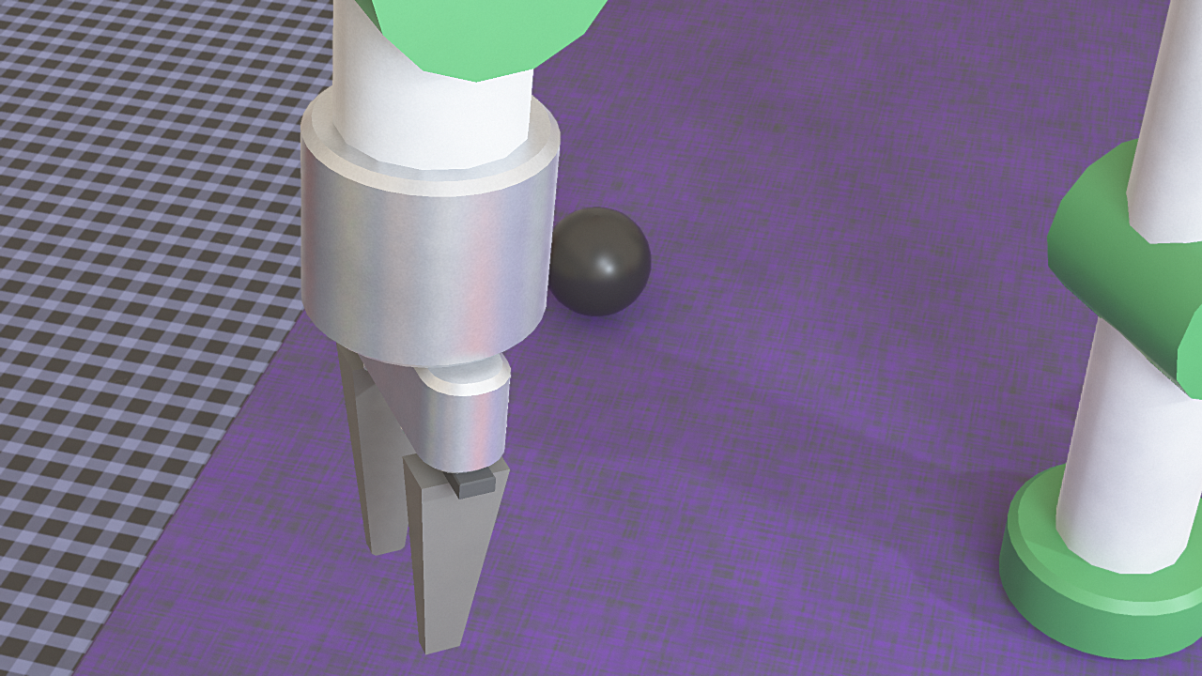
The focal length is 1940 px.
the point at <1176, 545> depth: 819 mm
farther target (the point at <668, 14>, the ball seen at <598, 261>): the point at <668, 14>
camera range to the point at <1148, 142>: 713 mm
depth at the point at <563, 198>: 1097 mm
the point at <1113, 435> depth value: 784 mm
